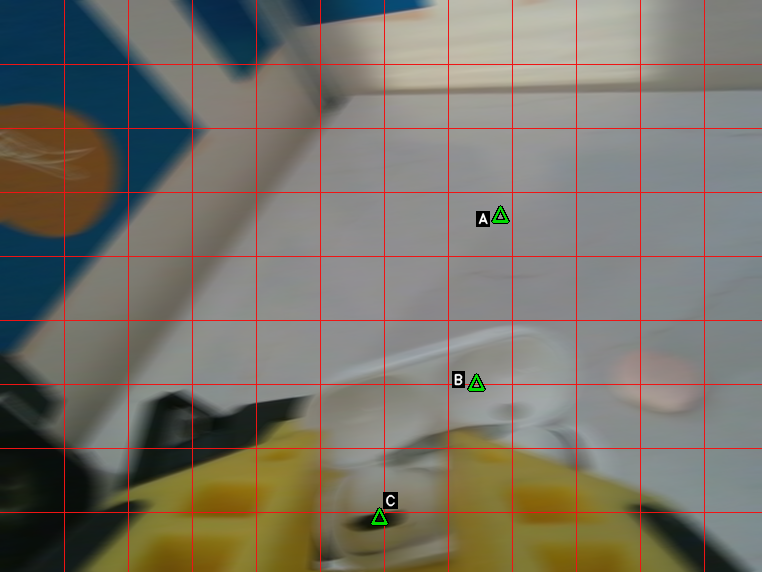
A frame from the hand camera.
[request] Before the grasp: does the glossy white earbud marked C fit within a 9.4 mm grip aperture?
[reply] No
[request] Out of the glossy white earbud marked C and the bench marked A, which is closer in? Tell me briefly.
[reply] Going with the glossy white earbud.
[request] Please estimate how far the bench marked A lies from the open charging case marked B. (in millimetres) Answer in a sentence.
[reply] I get 470 mm.
